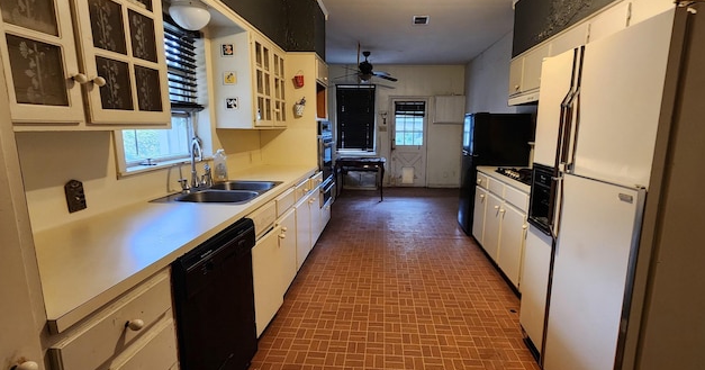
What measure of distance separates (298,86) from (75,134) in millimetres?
2391

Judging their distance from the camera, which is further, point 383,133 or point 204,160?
point 383,133

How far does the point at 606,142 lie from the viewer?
4.39 ft

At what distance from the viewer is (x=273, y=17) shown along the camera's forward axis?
3.22 meters

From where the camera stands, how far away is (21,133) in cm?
123

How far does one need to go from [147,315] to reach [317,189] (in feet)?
8.33

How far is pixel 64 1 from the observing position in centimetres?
105

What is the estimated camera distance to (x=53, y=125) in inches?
40.3

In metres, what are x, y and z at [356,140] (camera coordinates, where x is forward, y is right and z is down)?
(7.24, 0.10, -0.99)

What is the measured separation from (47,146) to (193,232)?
0.68 metres

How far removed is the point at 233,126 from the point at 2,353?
2236 millimetres

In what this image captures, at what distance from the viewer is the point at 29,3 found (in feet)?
3.15

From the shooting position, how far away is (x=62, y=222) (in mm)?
1379

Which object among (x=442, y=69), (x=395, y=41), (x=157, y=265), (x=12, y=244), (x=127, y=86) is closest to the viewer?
(x=12, y=244)

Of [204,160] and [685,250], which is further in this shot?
[204,160]

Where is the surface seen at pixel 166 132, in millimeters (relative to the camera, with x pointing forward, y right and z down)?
(2238, -1265, -359)

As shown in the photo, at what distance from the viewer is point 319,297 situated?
260 centimetres

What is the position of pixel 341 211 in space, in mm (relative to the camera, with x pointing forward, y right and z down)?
(5182, -178, 426)

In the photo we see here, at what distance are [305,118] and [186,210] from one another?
2.19 metres

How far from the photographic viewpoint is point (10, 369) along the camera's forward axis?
57 centimetres

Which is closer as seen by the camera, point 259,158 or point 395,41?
point 259,158

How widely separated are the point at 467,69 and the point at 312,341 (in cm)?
641

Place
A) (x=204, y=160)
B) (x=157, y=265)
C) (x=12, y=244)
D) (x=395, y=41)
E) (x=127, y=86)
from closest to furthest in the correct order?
(x=12, y=244) → (x=157, y=265) → (x=127, y=86) → (x=204, y=160) → (x=395, y=41)
